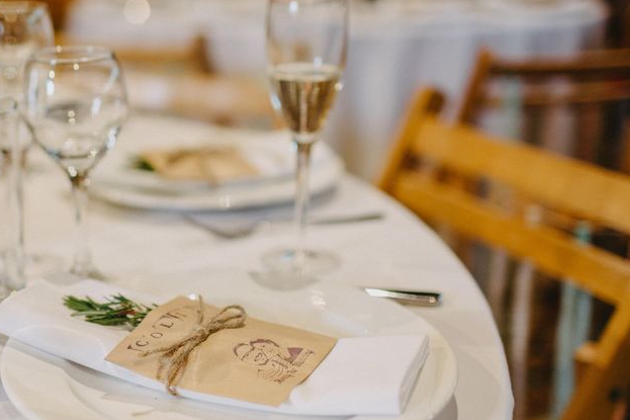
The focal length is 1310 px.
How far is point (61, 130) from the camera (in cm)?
90.8
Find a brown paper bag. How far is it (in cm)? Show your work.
Position in the image: (222, 351)
Edges: (121, 341), (318, 363)
Size in pixels = sqrt((318 - 121)^2 + (363 - 341)^2) = 198 px
Physical size: about 11.4 cm
Distance from the camera = focal length * physical size / size in pixels = 1310 * 11.4 / 198 = 75.4 cm
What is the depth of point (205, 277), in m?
0.882
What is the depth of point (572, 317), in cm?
140.0
